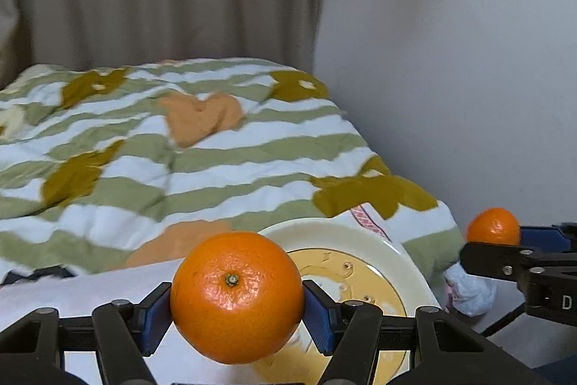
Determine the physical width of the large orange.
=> About 5.3 cm
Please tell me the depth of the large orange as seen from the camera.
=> About 12.3 cm
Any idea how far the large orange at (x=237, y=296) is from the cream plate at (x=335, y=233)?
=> About 24.4 cm
